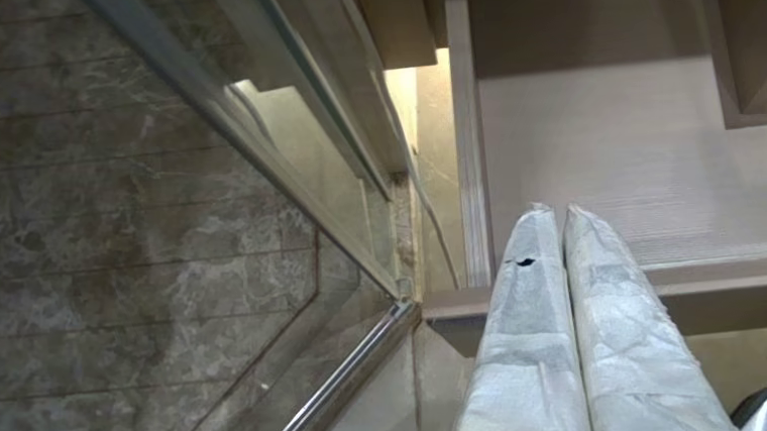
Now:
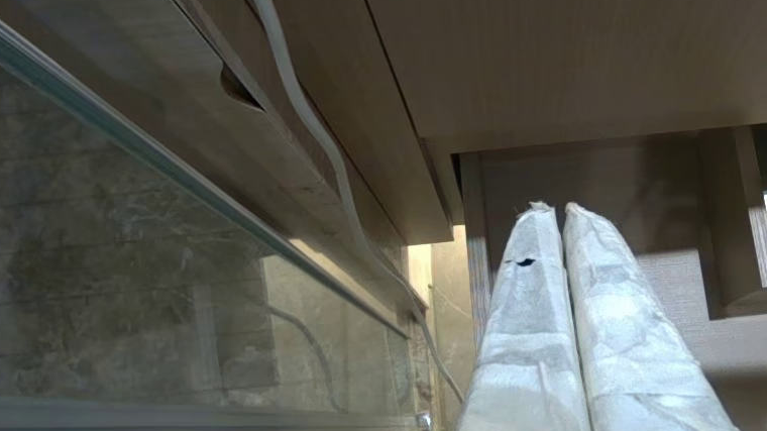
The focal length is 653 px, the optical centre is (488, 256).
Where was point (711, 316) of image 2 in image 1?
[727, 125]
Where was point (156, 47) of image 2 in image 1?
out of view
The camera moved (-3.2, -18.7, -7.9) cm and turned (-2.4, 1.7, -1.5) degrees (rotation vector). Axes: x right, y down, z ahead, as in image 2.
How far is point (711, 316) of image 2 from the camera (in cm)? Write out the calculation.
Same point in image 1: (727, 125)
Lens distortion: small
With the camera's turn undone = (727, 125) rotated by (2.4, -1.7, 1.5) degrees = (711, 104)
Shift in y = 104 - 316 = -212 px
Pixels from centre = 104 - 256 = -152 px
Depth = (focal length * move down - pixels from centre * move ahead) / shift = (653 * (-18.7) - (-152) * (-7.9)) / (-212) = (-12211.1 - 1200.8) / (-212) = -13411.9 / (-212) = 63.3 cm
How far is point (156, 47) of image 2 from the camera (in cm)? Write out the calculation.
Same point in image 1: out of view, so can't triangulate
Depth: about 25.8 cm
